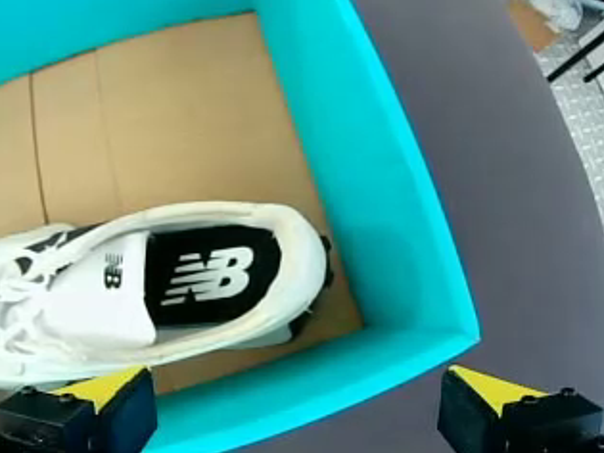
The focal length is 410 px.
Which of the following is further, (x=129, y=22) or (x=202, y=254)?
(x=129, y=22)

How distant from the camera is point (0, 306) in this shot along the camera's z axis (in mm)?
172

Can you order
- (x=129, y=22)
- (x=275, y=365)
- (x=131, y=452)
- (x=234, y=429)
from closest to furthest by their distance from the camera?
1. (x=131, y=452)
2. (x=234, y=429)
3. (x=275, y=365)
4. (x=129, y=22)

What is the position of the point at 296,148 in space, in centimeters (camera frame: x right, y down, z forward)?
(-0.4, -6.0, 31.0)

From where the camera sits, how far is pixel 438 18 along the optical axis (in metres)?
0.38

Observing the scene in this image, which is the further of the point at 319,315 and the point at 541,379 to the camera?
the point at 541,379

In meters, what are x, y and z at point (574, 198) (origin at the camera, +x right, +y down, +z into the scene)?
(0.299, -0.031, 0.371)

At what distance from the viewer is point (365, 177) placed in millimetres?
223

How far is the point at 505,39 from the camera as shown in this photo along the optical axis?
39.7cm

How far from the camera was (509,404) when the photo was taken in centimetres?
7.7

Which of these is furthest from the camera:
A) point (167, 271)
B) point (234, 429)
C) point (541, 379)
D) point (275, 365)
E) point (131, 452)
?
point (541, 379)

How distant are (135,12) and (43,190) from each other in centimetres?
15.9

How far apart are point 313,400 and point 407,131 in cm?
12.4

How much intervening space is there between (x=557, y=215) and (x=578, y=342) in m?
0.14

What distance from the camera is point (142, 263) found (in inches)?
6.99

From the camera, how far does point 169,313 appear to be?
0.763ft

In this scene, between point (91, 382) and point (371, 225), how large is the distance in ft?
0.58

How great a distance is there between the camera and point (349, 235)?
27.3 cm

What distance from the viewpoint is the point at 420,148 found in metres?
0.34

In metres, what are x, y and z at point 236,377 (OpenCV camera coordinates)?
(-0.044, 0.102, 0.259)

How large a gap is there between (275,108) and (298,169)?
0.178 feet

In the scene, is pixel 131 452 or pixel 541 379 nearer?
pixel 131 452

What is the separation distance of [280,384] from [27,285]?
0.14 m
